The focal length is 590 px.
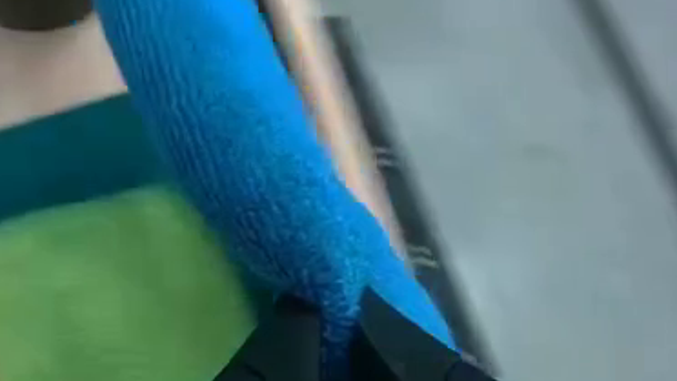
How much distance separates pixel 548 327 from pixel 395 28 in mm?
691

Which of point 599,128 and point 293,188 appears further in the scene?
point 599,128

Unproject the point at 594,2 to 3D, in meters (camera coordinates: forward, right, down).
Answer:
(1.484, 0.606, -0.446)

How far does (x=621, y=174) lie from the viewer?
4.381 ft

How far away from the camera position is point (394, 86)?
125.9 cm

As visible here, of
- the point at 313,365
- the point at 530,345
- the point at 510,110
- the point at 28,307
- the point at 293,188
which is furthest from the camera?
the point at 510,110

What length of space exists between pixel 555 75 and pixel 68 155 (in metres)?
1.354

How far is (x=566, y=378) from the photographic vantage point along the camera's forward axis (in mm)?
1136

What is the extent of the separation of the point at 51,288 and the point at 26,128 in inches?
1.98

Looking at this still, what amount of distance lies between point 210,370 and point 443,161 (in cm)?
107.9

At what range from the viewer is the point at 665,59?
1.478 metres

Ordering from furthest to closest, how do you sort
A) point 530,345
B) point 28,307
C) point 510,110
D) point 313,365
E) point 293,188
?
point 510,110 > point 530,345 > point 28,307 > point 293,188 > point 313,365

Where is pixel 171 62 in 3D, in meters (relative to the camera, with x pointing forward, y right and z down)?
(0.109, -0.031, -0.024)

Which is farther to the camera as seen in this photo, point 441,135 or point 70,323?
point 441,135

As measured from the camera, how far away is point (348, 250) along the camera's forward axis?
100 millimetres

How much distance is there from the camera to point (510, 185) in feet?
4.099

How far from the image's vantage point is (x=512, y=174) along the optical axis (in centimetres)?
126.2

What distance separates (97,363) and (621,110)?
1431 mm

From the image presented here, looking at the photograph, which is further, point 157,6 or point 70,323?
point 70,323

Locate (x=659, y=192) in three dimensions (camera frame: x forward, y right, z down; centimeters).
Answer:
(134.4, 69.0, 0.5)

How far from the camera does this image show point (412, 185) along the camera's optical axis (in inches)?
46.91

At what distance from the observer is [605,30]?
1.465m

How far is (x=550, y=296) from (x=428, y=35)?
0.603 metres
